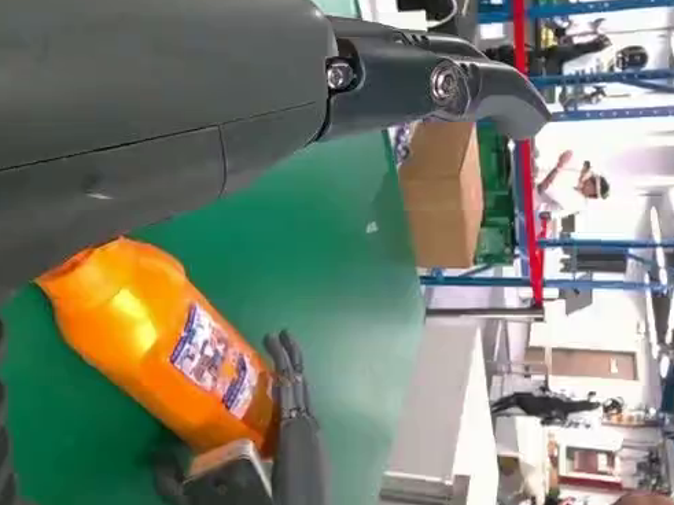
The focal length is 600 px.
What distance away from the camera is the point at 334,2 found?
0.781 metres

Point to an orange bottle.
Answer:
(153, 336)

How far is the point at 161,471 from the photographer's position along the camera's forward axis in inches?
17.79

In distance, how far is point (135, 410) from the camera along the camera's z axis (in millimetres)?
455

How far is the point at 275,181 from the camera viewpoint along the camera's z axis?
2.147 feet

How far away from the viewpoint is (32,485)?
374mm
